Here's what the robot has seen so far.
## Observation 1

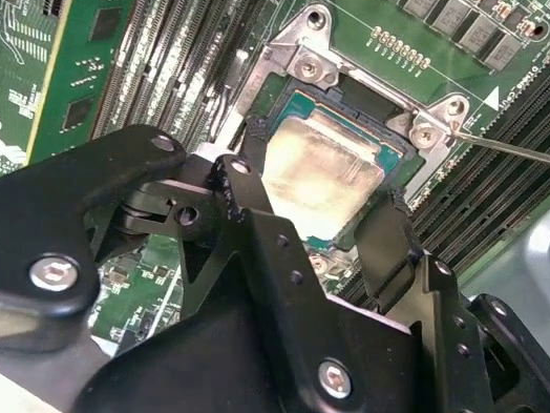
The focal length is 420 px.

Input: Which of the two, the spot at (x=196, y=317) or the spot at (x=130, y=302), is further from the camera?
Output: The spot at (x=130, y=302), I'd say.
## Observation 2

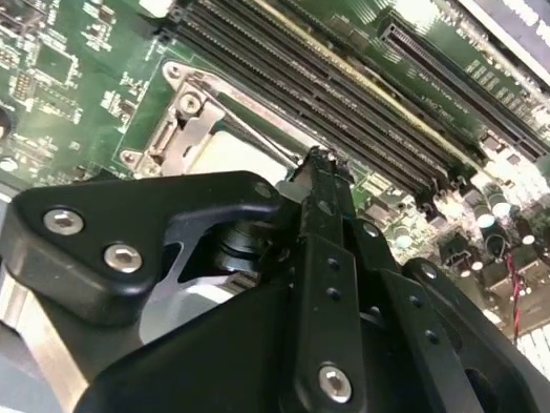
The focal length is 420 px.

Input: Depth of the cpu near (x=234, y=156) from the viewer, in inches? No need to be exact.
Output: 8 inches or so.
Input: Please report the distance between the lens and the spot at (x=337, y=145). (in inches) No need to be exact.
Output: Roughly 7 inches from the viewpoint.
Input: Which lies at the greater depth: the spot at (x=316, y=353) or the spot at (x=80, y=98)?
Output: Probably the spot at (x=80, y=98).
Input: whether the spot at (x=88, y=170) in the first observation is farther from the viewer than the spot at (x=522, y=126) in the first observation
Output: Nope.
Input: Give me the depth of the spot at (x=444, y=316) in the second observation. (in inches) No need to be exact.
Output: 4 inches from the camera.
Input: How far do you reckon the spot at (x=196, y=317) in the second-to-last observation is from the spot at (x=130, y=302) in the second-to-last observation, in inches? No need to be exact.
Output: approx 6 inches
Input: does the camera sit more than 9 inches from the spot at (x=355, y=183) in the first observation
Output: Nope.
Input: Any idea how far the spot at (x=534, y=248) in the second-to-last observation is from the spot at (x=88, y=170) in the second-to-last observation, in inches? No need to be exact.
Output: Best guess: 6 inches.
